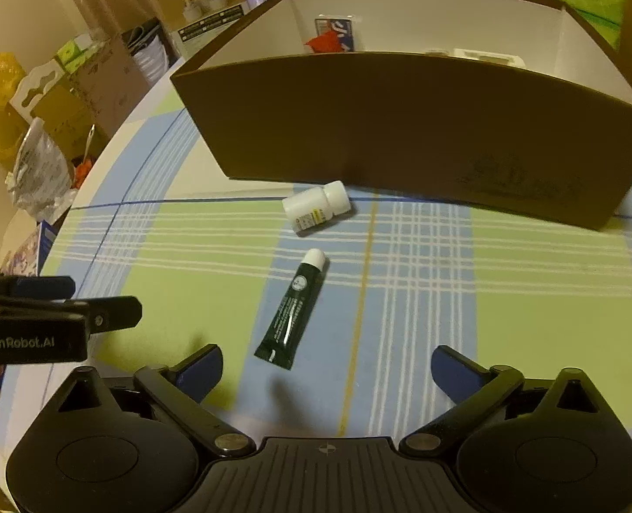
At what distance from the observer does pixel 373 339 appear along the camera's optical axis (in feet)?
0.647

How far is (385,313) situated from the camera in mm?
204

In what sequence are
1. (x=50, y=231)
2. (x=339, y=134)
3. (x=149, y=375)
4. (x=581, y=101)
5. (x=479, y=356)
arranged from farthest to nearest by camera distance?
1. (x=50, y=231)
2. (x=339, y=134)
3. (x=479, y=356)
4. (x=581, y=101)
5. (x=149, y=375)

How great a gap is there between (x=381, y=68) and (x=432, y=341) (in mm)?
164

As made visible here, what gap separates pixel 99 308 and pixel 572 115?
0.281 m

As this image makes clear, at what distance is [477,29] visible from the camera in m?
0.282

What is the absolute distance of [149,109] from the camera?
44.6 centimetres

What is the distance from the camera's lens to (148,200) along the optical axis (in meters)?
0.323

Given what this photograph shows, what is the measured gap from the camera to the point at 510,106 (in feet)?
0.476

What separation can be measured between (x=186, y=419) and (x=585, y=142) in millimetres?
232

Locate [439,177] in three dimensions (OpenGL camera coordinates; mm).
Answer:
(88, 58, -218)

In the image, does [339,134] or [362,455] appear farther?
[339,134]

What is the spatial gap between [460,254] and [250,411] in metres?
0.177

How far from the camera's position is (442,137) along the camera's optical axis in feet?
0.608

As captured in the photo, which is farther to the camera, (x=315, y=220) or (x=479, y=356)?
(x=315, y=220)

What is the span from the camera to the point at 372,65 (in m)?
0.157

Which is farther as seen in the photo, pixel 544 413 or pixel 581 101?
pixel 581 101

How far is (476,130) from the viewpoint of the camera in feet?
0.560

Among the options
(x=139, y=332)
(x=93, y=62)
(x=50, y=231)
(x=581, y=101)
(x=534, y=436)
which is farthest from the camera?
(x=93, y=62)

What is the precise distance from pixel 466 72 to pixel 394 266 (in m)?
0.135

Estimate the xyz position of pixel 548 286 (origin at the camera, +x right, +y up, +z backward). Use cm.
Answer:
(16.0, -1.9, -18.3)

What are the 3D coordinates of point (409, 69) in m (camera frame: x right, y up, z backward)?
(0.050, 0.103, -0.152)

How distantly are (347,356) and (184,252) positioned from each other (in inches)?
6.63
